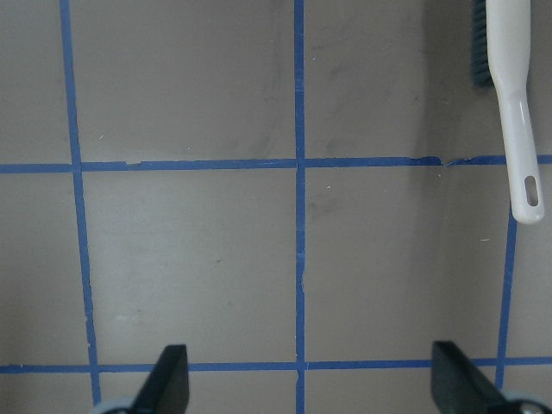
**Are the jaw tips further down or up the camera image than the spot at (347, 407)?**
up

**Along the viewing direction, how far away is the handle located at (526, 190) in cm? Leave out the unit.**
36

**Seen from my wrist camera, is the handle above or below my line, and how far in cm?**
up by 5

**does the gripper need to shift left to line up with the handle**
no

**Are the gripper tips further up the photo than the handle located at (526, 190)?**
no

